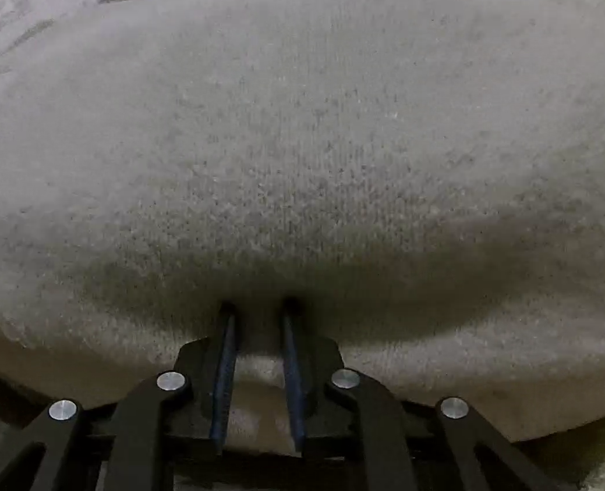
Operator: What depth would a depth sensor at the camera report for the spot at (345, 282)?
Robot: 4.0 in.
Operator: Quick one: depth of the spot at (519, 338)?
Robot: 3.8 in.
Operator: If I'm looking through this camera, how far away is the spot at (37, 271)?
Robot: 4.6 in.
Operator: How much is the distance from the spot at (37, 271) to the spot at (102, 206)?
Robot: 1.8 in.
